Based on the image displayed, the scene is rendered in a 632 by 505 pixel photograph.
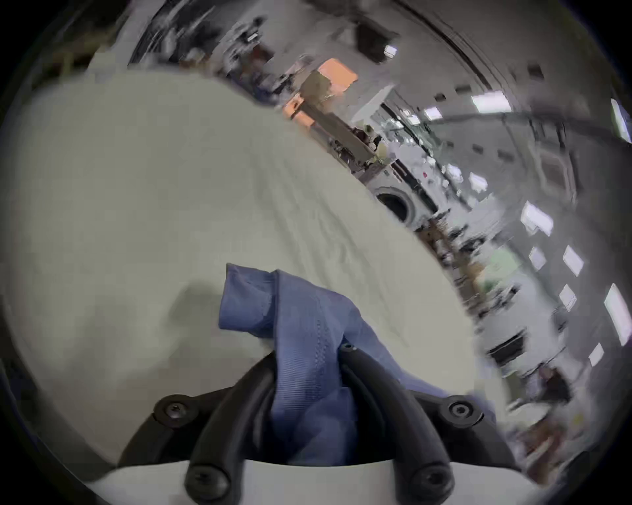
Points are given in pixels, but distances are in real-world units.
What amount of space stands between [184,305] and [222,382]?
6.0cm

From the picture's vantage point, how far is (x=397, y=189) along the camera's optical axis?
4.293 feet

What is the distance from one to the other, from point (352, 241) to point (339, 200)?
159 millimetres

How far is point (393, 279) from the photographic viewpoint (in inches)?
14.76

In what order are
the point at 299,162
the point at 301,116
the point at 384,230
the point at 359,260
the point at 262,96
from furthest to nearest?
the point at 301,116, the point at 262,96, the point at 384,230, the point at 299,162, the point at 359,260

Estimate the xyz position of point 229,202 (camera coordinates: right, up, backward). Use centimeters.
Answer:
(-10.1, 5.9, -19.8)

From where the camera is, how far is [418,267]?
23.20 inches

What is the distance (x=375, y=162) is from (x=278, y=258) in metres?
1.418

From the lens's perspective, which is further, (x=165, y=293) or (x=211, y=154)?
(x=211, y=154)

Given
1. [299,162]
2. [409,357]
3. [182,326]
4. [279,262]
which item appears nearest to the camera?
[182,326]

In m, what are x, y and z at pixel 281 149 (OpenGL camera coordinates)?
(-0.089, 0.266, -0.428)

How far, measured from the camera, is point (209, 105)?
1.089ft

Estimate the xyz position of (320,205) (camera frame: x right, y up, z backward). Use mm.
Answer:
(8, 92, -356)

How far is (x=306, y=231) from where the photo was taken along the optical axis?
267 mm

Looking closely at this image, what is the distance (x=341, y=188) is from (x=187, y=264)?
1.641 ft

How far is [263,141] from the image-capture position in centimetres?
38.5

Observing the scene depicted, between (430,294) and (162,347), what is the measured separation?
61.8 cm

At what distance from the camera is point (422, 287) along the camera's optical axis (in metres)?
0.480

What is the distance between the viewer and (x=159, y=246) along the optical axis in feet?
0.382

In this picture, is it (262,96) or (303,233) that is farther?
(262,96)

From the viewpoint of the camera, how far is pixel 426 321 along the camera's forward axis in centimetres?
35.5

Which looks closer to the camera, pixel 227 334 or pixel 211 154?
pixel 227 334

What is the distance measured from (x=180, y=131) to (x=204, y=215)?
19.3 cm
